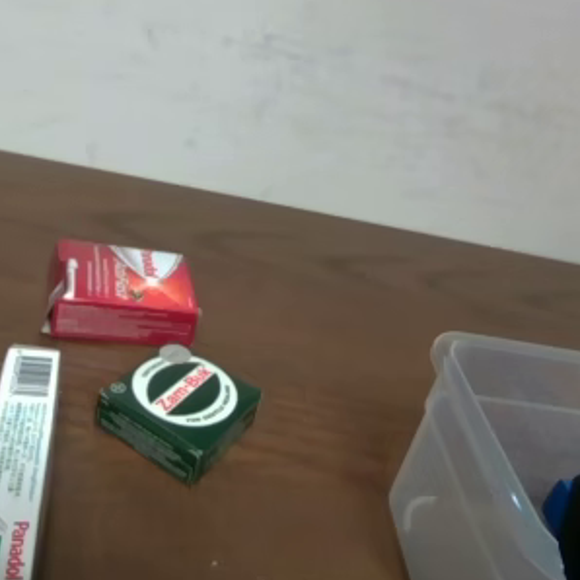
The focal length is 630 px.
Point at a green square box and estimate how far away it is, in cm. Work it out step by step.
Pixel: (178, 409)
Opposite edges: (129, 374), (232, 443)
Size in pixels = sqrt((232 - 129)^2 + (443 - 374)^2) = 124 px
True size ≈ 6.5 cm
Distance from the camera = focal length * true size / size in pixels = 630 * 6.5 / 124 = 33.0 cm
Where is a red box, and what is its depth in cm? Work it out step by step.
Pixel: (121, 298)
Opposite edges: (50, 286), (195, 302)
Size in pixels = sqrt((195 - 50)^2 + (302 - 286)^2) = 146 px
True size ≈ 8.8 cm
Distance from the camera = focal length * true size / size in pixels = 630 * 8.8 / 146 = 38.0 cm
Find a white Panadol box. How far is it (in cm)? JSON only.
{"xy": [10, 491], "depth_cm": 22.6}
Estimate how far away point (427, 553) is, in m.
0.283
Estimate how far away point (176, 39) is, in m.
0.541
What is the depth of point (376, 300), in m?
0.515
